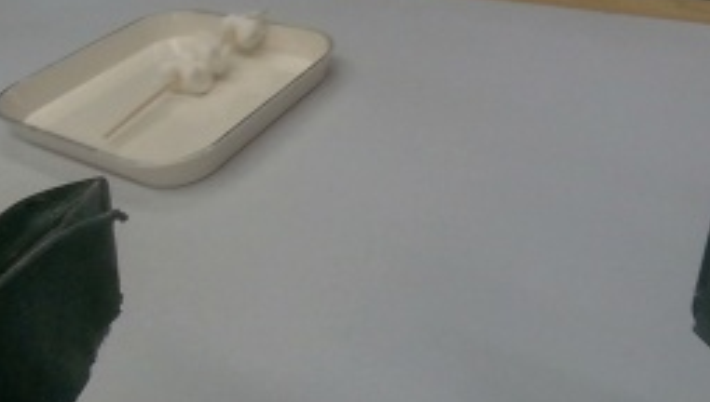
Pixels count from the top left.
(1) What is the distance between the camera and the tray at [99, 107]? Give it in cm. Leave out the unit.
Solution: 34.2
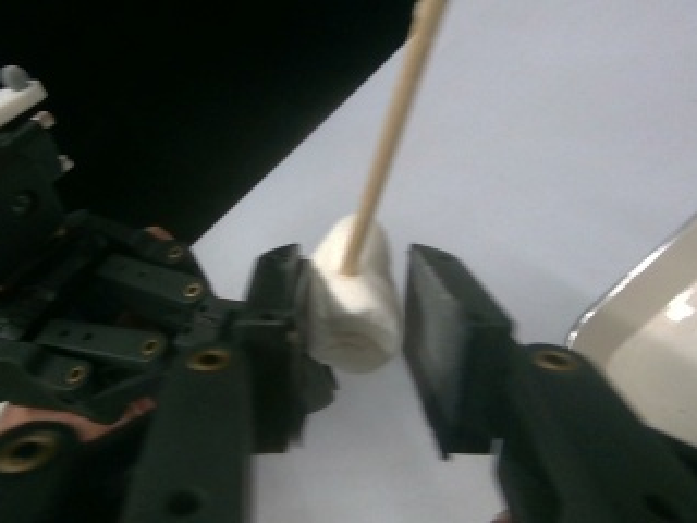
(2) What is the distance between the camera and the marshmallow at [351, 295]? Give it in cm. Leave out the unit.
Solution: 9.3
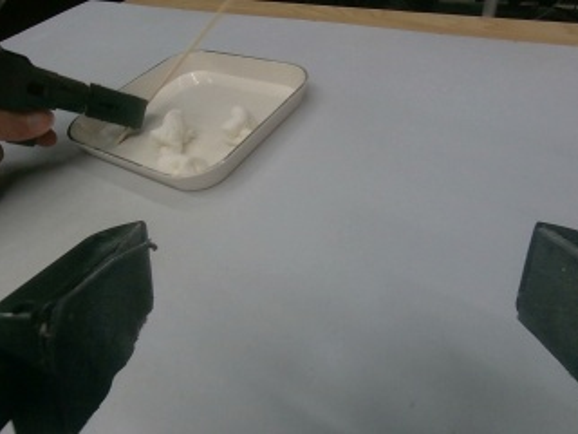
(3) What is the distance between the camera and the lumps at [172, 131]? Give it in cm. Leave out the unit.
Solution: 27.9
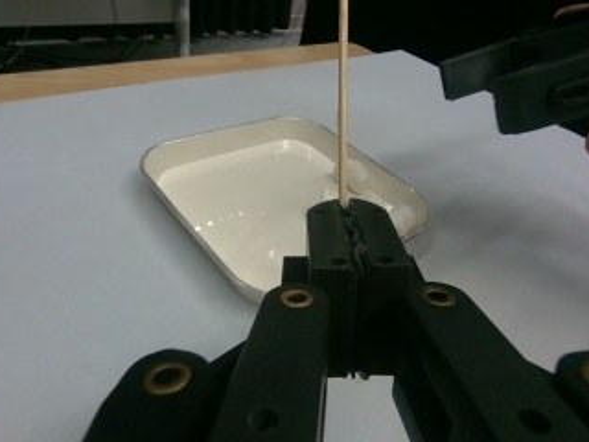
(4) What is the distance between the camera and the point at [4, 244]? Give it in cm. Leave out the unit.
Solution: 21.0
